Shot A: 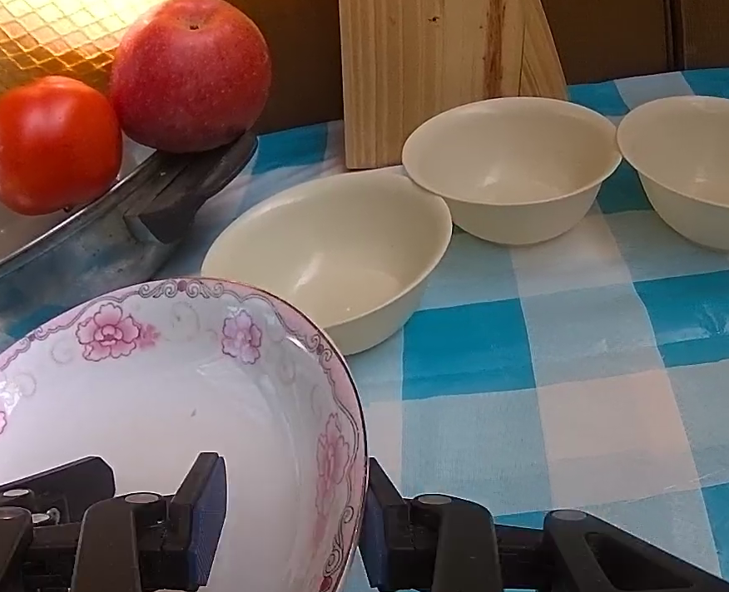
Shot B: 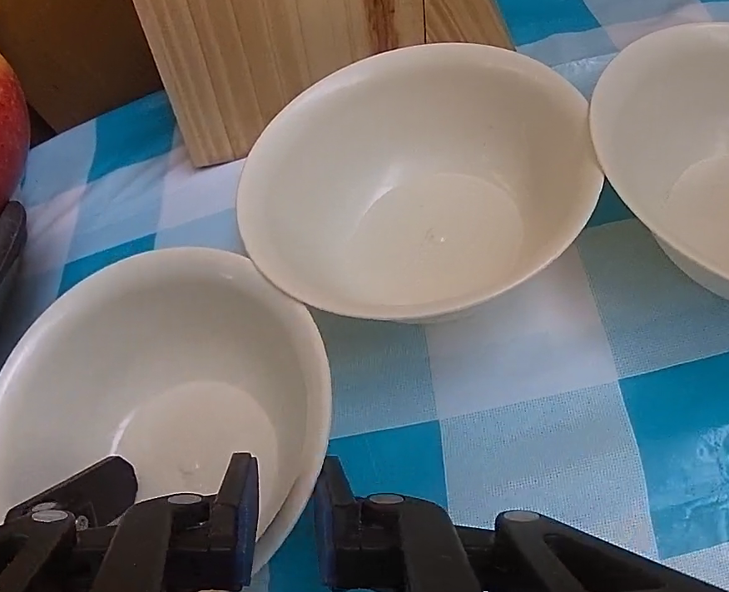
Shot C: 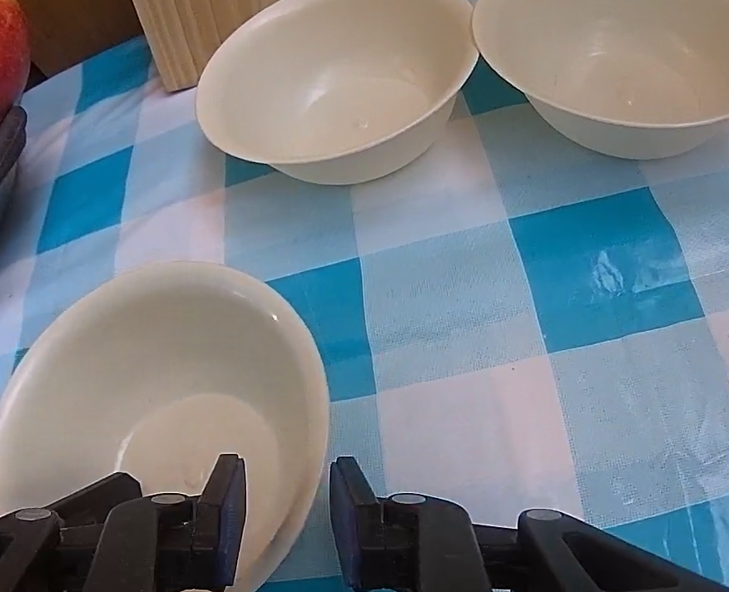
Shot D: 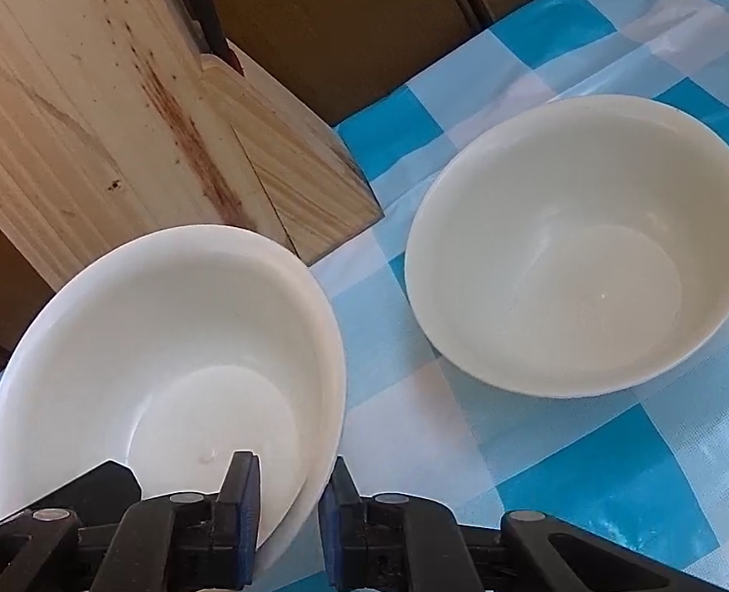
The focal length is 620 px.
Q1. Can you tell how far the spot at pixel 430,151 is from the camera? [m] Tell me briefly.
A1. Looks like 0.30 m.

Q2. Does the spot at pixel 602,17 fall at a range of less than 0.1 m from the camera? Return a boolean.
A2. false

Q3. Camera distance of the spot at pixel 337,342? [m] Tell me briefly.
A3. Depth: 0.13 m.

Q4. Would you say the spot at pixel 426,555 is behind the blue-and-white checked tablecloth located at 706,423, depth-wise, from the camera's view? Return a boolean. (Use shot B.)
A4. false

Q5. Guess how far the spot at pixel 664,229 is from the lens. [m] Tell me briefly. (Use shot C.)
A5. Approximately 0.20 m.

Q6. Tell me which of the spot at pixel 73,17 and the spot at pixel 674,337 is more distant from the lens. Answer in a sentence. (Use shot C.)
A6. I'd go with the spot at pixel 73,17.

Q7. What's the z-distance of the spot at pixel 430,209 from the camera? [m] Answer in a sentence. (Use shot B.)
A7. The camera is 0.22 m from the spot at pixel 430,209.

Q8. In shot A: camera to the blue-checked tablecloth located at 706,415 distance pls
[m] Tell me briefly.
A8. Somewhere near 0.21 m.

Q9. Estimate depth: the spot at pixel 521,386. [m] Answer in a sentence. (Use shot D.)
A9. The spot at pixel 521,386 sits about 0.17 m away.

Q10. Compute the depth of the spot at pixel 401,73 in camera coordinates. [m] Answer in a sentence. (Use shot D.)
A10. That's 0.33 m.

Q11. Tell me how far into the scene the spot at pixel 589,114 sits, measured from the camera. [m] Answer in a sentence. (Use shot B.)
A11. It's about 0.17 m away.

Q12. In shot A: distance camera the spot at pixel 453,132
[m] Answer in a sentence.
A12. That's 0.34 m.

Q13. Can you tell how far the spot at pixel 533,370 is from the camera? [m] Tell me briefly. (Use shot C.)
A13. Approximately 0.19 m.

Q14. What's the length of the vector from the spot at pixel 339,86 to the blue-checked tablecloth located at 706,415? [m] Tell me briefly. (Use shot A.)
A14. Roughly 0.35 m.

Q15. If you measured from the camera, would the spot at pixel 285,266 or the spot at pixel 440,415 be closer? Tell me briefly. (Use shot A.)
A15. Closer: the spot at pixel 440,415

